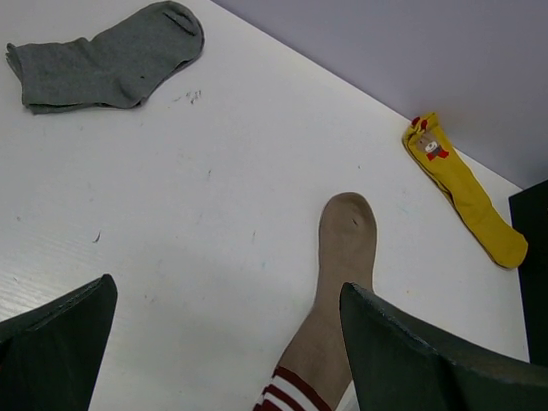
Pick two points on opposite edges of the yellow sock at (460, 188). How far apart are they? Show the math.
Physical size ≈ 27.8 cm
Opposite edges: (412, 120), (517, 267)
Size in pixels = √((517 − 412)² + (267 − 120)²) = 181 px
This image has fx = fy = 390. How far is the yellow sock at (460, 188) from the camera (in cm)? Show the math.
Depth = focal length × physical size / size in pixels = 390 × 27.8 / 181 = 59.9 cm
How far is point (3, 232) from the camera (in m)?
0.343
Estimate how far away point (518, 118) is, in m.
0.580
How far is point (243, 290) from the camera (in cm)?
41.4
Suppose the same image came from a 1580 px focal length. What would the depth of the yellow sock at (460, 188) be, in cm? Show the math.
Depth = focal length × physical size / size in pixels = 1580 × 27.8 / 181 = 242.7 cm
